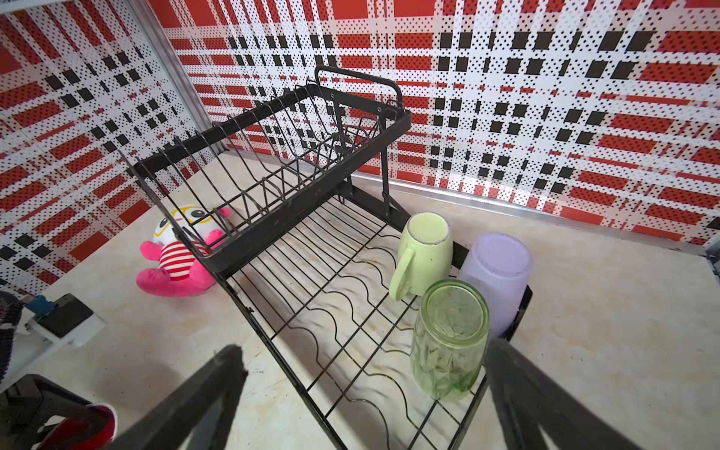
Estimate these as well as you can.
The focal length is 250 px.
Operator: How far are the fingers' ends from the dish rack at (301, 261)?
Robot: Approximately 40.0 centimeters.
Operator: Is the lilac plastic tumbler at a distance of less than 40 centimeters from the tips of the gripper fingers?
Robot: yes
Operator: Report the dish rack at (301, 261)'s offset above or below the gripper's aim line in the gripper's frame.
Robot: You'd move 18.8 centimeters down.
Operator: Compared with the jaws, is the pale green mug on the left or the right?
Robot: Right for the pale green mug.
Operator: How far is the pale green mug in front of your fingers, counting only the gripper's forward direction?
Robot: 22.8 centimeters ahead.
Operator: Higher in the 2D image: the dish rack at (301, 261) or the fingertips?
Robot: The dish rack at (301, 261) is higher in the 2D image.
